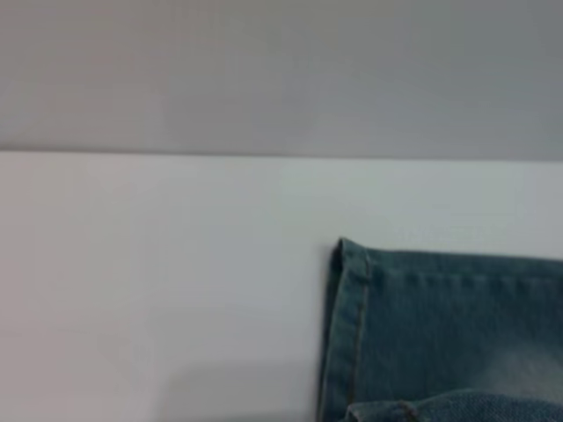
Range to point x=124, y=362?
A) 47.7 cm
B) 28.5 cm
B
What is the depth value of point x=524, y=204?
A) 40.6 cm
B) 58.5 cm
A
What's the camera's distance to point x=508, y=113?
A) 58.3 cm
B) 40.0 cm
B
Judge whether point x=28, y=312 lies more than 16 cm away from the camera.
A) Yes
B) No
A
